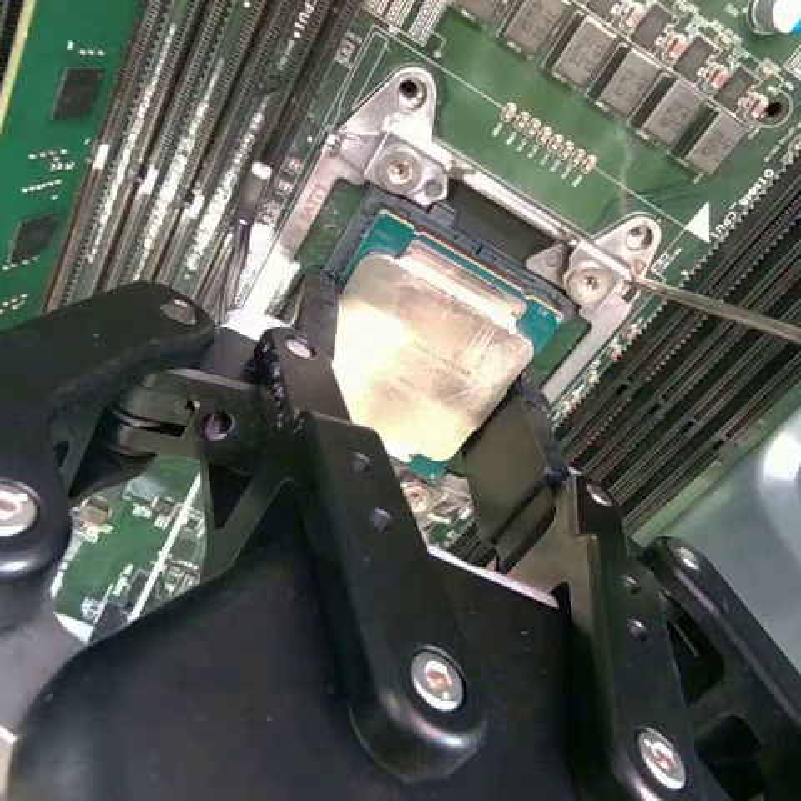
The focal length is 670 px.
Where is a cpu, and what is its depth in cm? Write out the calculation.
Position in the image: (429, 342)
Edges: (334, 258), (503, 395)
Size in the image = √((503 − 334)² + (395 − 258)²) = 218 px
Physical size ≈ 4.7 cm
Depth = focal length × physical size ÷ size in the image = 670 × 4.7 ÷ 218 = 14.4 cm
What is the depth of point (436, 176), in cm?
13.1
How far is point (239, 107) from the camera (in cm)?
12.7
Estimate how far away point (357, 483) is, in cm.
8.3
